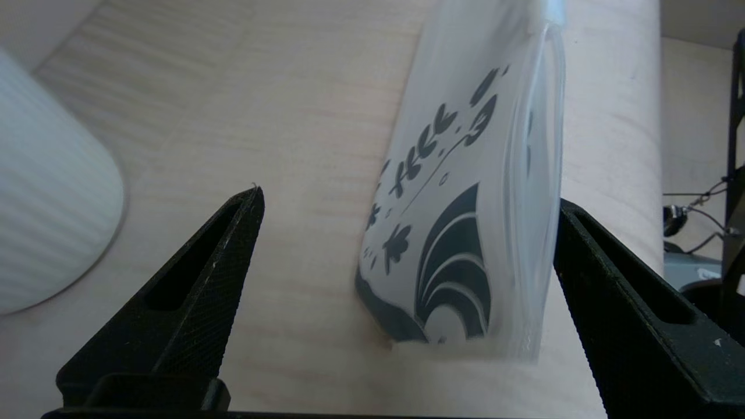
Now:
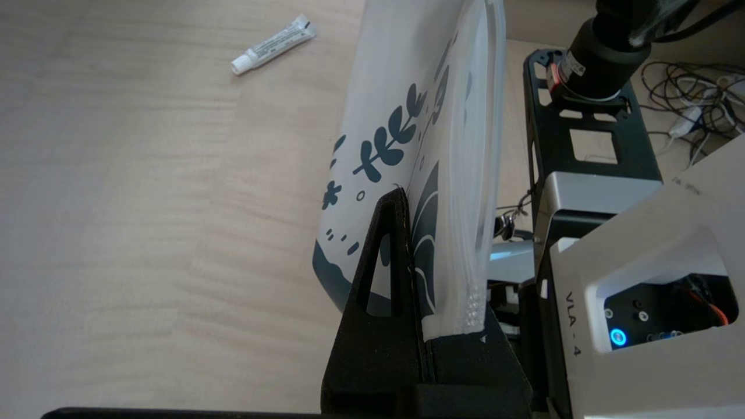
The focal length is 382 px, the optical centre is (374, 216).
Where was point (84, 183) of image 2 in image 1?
[333, 46]
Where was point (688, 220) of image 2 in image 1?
out of view
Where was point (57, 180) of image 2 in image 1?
[310, 40]
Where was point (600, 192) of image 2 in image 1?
out of view
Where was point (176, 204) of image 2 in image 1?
[417, 77]
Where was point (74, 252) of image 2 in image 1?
[325, 101]
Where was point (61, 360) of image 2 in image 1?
[315, 189]
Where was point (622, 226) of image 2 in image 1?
out of view
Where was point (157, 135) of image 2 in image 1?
[398, 15]
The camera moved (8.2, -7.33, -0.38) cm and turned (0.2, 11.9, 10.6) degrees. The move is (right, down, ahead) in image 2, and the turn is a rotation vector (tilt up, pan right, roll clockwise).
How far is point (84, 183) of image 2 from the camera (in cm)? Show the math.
Match in image 1: (333, 46)
Lens distortion: small
Corrected for the turn = (333, 46) rotated by (-0.2, -11.9, -10.6) degrees = (217, 57)
Disparity in x = 217 - 84 = 133 px
Pixels from centre = 217 - 374 = -157 px
Depth = (focal length · move right - pixels from centre · move ahead) / disparity = (382 · 8.2 - (-157) · (-0.38)) / 133 = (3132.4 - 59.66) / 133 = 3072.74 / 133 = 23.1 cm
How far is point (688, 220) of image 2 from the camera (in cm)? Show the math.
Match in image 1: out of view, so can't triangulate
Depth ≈ 22.3 cm
